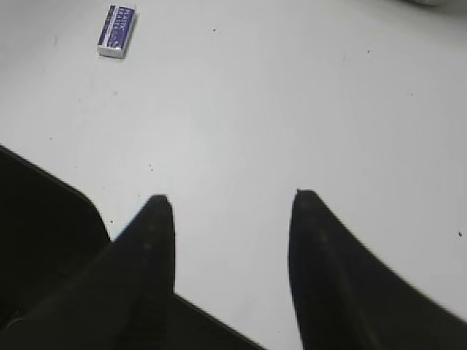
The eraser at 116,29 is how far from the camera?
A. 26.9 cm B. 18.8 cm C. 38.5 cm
C
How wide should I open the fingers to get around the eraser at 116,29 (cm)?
2.2 cm
